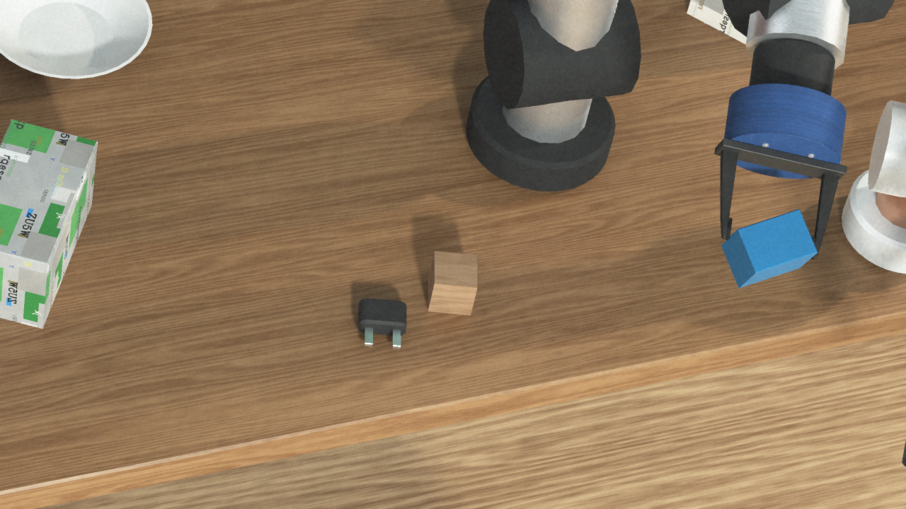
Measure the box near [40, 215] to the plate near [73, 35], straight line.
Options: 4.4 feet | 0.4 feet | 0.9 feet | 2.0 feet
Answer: 0.9 feet
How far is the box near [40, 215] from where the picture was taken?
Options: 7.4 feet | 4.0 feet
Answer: 7.4 feet
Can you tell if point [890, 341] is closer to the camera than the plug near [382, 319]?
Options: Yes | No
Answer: No
